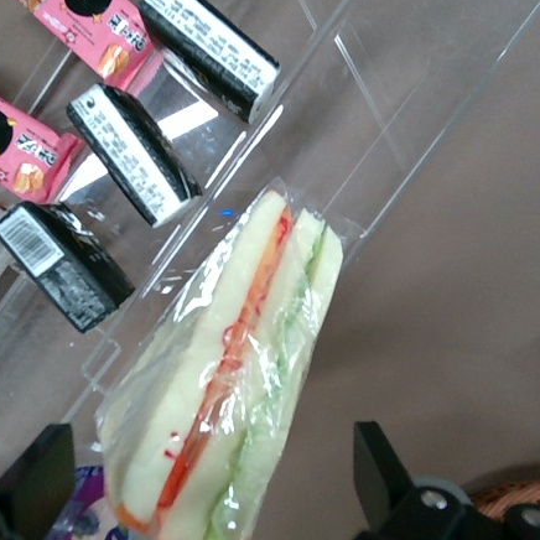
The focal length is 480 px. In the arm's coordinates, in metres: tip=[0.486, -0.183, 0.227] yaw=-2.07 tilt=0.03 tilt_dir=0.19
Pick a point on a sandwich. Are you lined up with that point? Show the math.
Sandwich: pixel (232, 399)
Where the gripper would land: (218, 427)
Error right in the image ~ 0.004 m
Error up in the image ~ 0.006 m
Image right, in the arm's axes = (cos(yaw), sin(yaw)) = (cos(-2.07), sin(-2.07)) = (-0.479, -0.878)
Image up, in the arm's axes = (-sin(yaw), cos(yaw)) = (0.878, -0.479)
Move = error right * image right + error up * image up = 0.004 * (-0.479, -0.878) + 0.006 * (0.878, -0.479) = (0.003, -0.006) m
New position = tip + move = (0.486, -0.183) + (0.003, -0.006) = (0.489, -0.189) m
Distance to move = sqrt(0.003**2 + (-0.006)**2) = 0.007 m
Lined up (within 0.02 m)? 0.007 < 0.02, so yes
